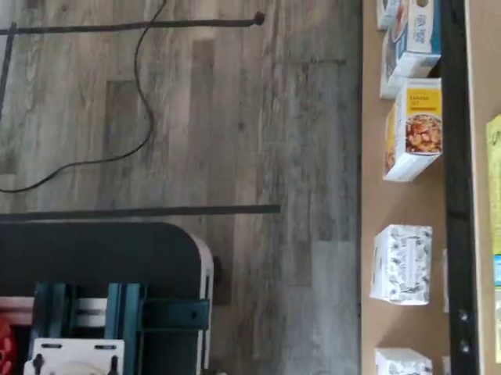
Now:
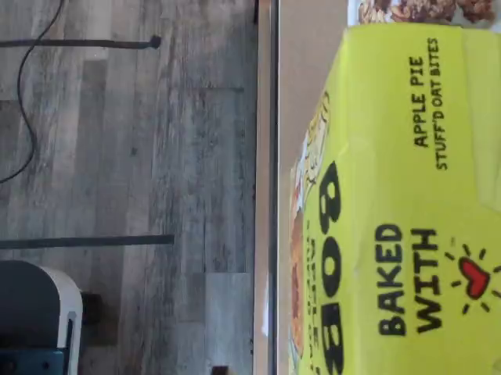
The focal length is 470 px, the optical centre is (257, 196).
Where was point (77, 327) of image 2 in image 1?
[210, 283]
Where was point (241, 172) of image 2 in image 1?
[344, 144]
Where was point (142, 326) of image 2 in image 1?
[253, 288]
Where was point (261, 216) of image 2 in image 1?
[368, 187]
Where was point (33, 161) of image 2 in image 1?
[151, 136]
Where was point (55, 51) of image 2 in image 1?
[167, 32]
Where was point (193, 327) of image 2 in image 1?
[301, 291]
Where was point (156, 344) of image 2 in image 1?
[267, 305]
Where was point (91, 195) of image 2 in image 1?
[204, 167]
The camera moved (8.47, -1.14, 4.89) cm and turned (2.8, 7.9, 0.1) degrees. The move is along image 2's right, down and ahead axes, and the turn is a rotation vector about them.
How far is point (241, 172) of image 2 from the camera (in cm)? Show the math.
Same point in image 1: (344, 144)
Lens distortion: small
Corrected for the turn = (344, 144) rotated by (-2.8, -7.9, -0.1) degrees = (278, 168)
Disparity in x = 278 - 241 = 37 px
Pixels from centre = 278 - 257 = 21 px
Depth = (focal length * move right - pixels from centre * move ahead) / disparity = (470 * 8.47 - 21 * 4.89) / 37 = (3980.9 - 102.69) / 37 = 3878.21 / 37 = 104.8 cm
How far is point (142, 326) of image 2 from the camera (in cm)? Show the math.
Same point in image 1: (253, 288)
Lens distortion: small
Corrected for the turn = (253, 288) rotated by (-2.8, -7.9, -0.1) degrees = (187, 313)
Disparity in x = 187 - 142 = 45 px
Pixels from centre = 187 - 257 = -70 px
Depth = (focal length * move right - pixels from centre * move ahead) / disparity = (470 * 8.47 - (-70) * 4.89) / 45 = (3980.9 - (-342.3)) / 45 = 4323.2 / 45 = 96.1 cm
